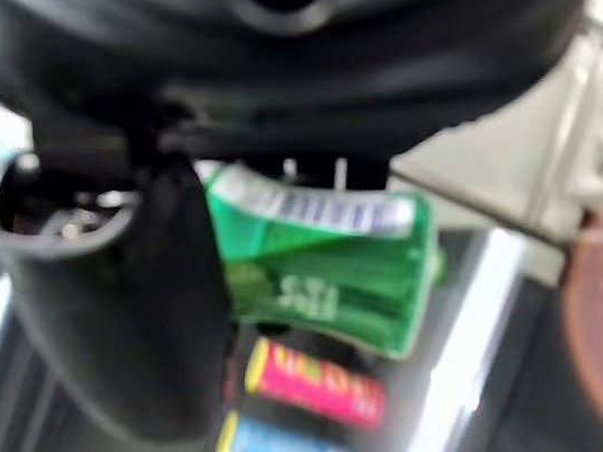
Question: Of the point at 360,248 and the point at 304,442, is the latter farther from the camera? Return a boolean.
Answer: True

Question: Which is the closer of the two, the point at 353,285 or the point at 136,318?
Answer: point at 136,318

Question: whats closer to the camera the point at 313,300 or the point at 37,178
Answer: point at 37,178

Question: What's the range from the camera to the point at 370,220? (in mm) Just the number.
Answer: 91

